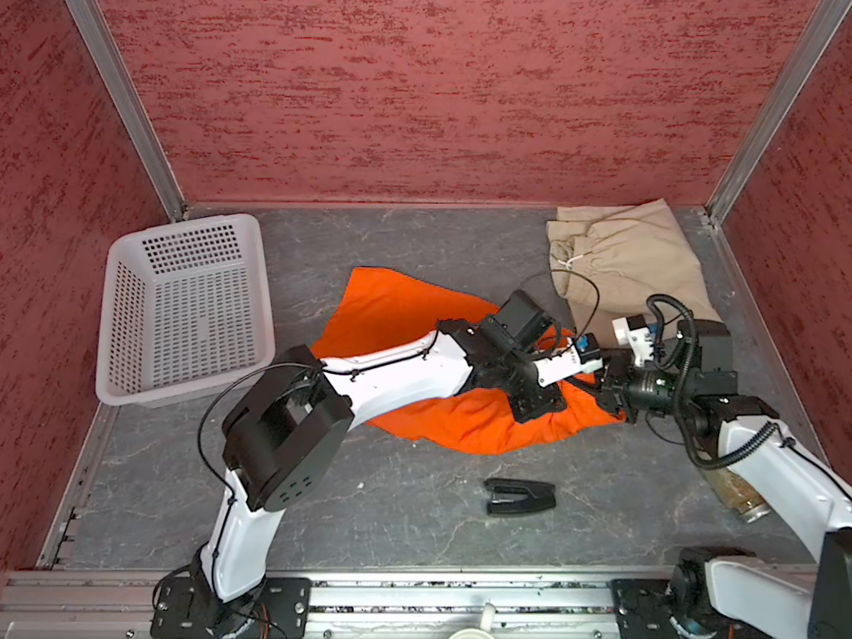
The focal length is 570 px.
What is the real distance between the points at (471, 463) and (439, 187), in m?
0.595
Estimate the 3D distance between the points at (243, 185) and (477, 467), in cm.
76.6
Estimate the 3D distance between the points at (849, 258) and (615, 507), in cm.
53.7
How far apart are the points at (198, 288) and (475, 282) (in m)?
0.536
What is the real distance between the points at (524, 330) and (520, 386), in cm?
9.2
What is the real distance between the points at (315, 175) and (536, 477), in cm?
73.8
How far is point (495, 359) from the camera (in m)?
0.661
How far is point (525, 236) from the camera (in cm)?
119.0
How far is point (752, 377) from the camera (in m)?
0.996
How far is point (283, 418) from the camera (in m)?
0.533
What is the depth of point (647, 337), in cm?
81.4
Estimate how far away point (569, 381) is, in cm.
81.9
